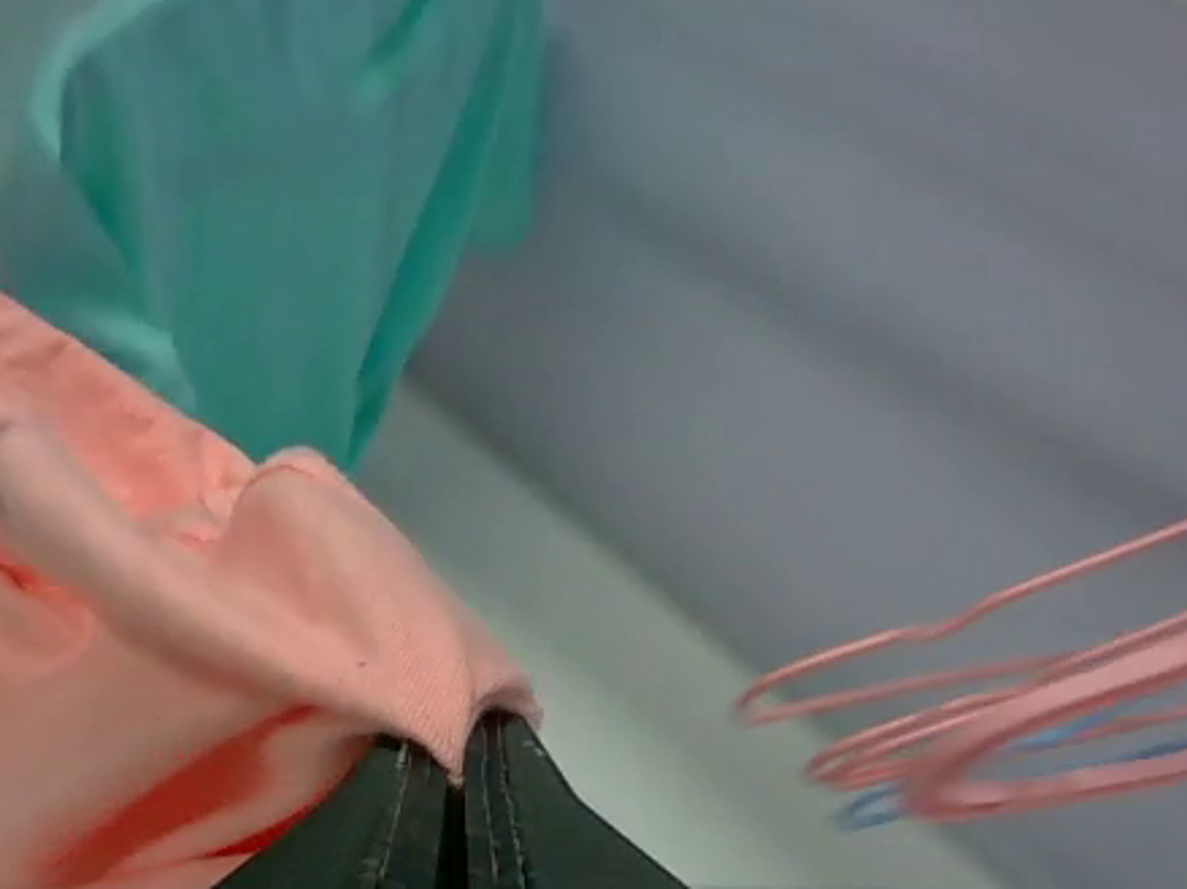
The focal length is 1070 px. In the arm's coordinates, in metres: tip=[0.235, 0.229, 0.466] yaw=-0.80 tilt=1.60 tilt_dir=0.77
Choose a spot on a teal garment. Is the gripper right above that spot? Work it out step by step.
Teal garment: at (277, 139)
Spot straight below the gripper: (456, 730)
Offset right in the picture ≈ -0.060 m
Offset up in the picture ≈ 0.390 m
Picture right, in the arm's axes = (cos(yaw), sin(yaw)) = (cos(-0.80), sin(-0.80)) = (0.697, -0.717)
Picture up, in the arm's axes = (-sin(yaw), cos(yaw)) = (0.717, 0.697)
Move = offset right * picture right + offset up * picture up = -0.060 * (0.697, -0.717) + 0.390 * (0.717, 0.697) = (0.238, 0.315) m
Goal = tip + move = (0.235, 0.229) + (0.238, 0.315) = (0.473, 0.544) m
Length of the move = sqrt(0.238^2 + 0.315^2) = 0.395 m
Lined up (within 0.02 m)? 0.395 >= 0.02, so no
